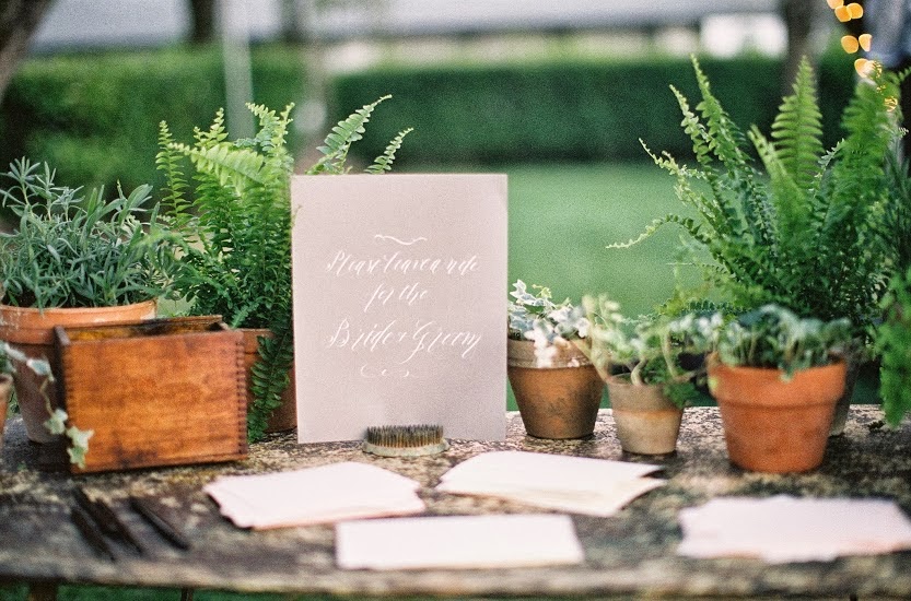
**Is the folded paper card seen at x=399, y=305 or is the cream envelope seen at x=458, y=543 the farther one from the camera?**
the folded paper card

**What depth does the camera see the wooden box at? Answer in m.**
1.40 m

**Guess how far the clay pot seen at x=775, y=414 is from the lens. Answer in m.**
1.37 m

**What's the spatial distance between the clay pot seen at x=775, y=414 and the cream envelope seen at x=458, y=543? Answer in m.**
0.32 m

